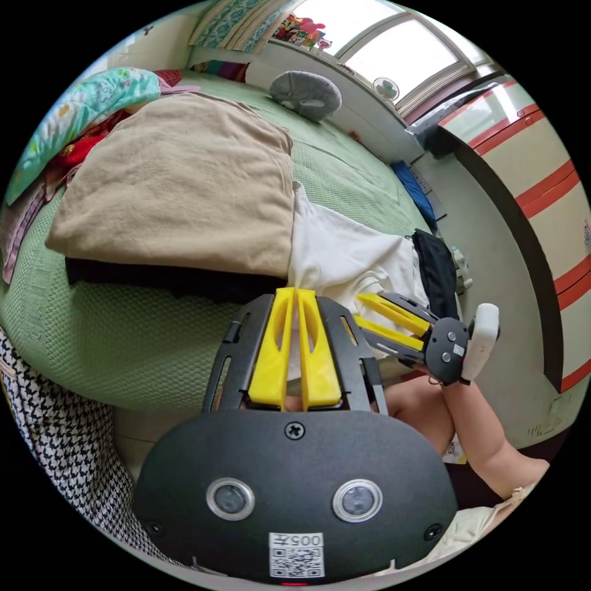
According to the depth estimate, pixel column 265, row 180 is eight inches from the camera.
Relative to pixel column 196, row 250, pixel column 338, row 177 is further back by fourteen inches.
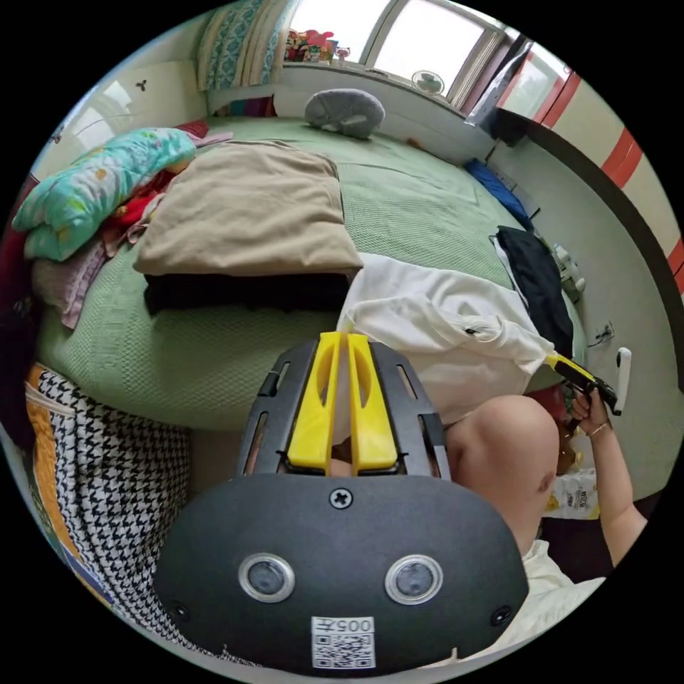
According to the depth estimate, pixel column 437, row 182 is twenty-seven inches from the camera.
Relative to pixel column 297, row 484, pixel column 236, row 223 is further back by six inches.
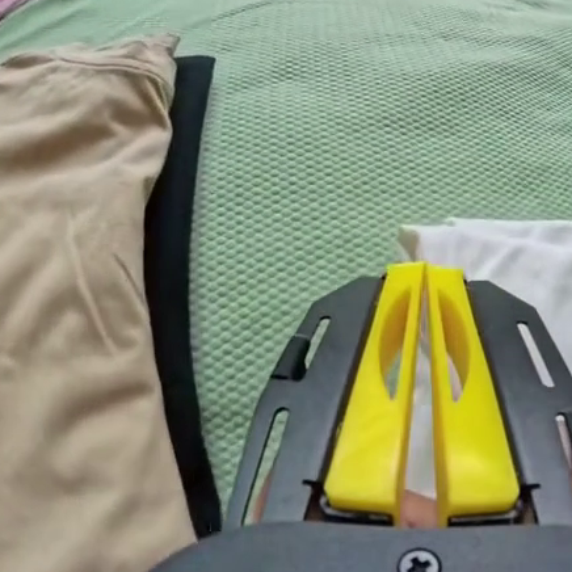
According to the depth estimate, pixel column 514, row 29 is fourteen inches from the camera.
